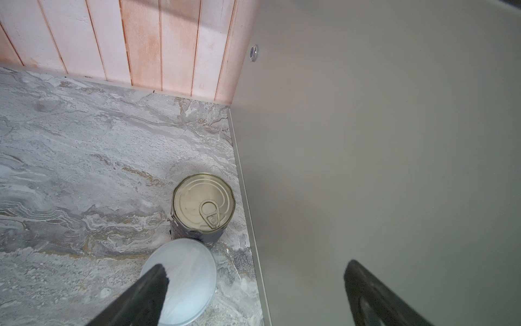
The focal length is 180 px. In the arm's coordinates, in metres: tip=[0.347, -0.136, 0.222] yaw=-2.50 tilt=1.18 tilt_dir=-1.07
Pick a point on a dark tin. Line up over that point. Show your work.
Dark tin: pixel (203, 206)
Where the gripper would land: (212, 301)
Gap right in the image ≈ -0.027 m
Gap up in the image ≈ 0.085 m
Image right, in the arm's axes = (cos(yaw), sin(yaw)) = (cos(-2.50), sin(-2.50)) = (-0.801, -0.598)
Image up, in the arm's axes = (-sin(yaw), cos(yaw)) = (0.598, -0.801)
Move = gap right × image right + gap up × image up = -0.027 × (-0.801, -0.598) + 0.085 × (0.598, -0.801) = (0.072, -0.052) m
Goal = tip + move = (0.347, -0.136) + (0.072, -0.052) = (0.419, -0.188) m
Distance to move = √(0.072² + (-0.052)²) = 0.089 m
Lined up to begin with (within 0.02 m)? 0.089 ≥ 0.02, so no
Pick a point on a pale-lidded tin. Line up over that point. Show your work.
Pale-lidded tin: pixel (191, 279)
Where the gripper would land: (212, 301)
Gap right in the image ≈ -0.024 m
Gap up in the image ≈ 0.017 m
Image right, in the arm's axes = (cos(yaw), sin(yaw)) = (cos(-2.50), sin(-2.50)) = (-0.801, -0.598)
Image up, in the arm's axes = (-sin(yaw), cos(yaw)) = (0.598, -0.801)
Move = gap right × image right + gap up × image up = -0.024 × (-0.801, -0.598) + 0.017 × (0.598, -0.801) = (0.029, 0.001) m
Goal = tip + move = (0.347, -0.136) + (0.029, 0.001) = (0.376, -0.135) m
Distance to move = √(0.029² + 0.001²) = 0.029 m
Lined up to begin with (within 0.02 m)? 0.029 ≥ 0.02, so no
